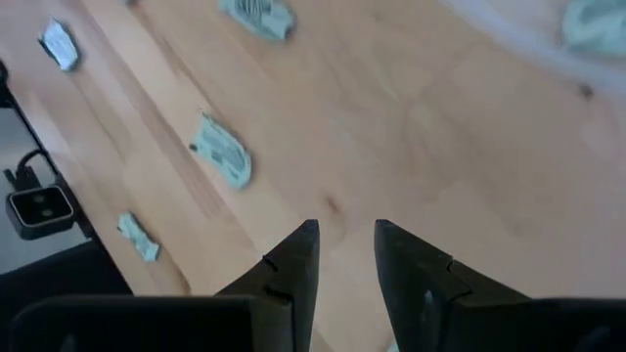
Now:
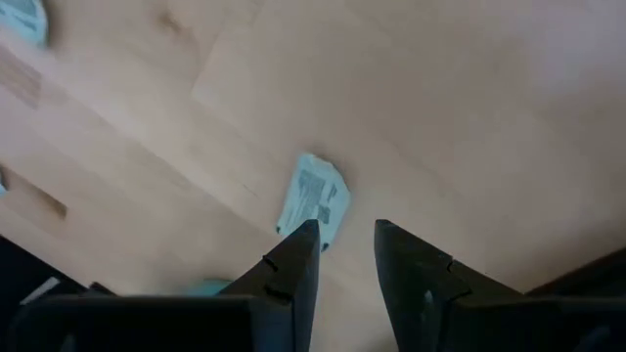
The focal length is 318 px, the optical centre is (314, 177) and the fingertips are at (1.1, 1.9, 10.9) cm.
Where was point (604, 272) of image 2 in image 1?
out of view
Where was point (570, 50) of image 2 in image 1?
out of view
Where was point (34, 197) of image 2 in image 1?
[172, 272]
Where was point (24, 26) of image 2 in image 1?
[231, 175]
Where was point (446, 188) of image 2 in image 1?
out of view
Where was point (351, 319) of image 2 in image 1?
out of view
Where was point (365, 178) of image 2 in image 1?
out of view
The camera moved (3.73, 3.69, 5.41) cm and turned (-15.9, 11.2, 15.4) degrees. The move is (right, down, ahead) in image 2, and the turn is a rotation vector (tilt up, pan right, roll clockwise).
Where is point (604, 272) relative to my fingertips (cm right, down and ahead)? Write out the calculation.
Same point in image 1: out of view, so can't triangulate
Depth ~ 15.8 cm
Right of the camera ~ 14.6 cm
Down from the camera ~ 4.8 cm
Offset = (right, down, depth) - fingertips = (14.6, 4.8, 15.8) - (1.1, 1.9, 10.9) = (13.5, 2.9, 4.9) cm
Between the fingers? no
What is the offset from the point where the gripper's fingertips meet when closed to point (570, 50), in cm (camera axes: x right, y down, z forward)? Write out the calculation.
Same point in image 1: out of view, so can't triangulate
Depth ~ 12.1 cm
Right of the camera ~ 9.9 cm
Down from the camera ~ -4.9 cm
Offset = (right, down, depth) - fingertips = (9.9, -4.9, 12.1) - (1.1, 1.9, 10.9) = (8.8, -6.8, 1.2) cm
Between the fingers? no
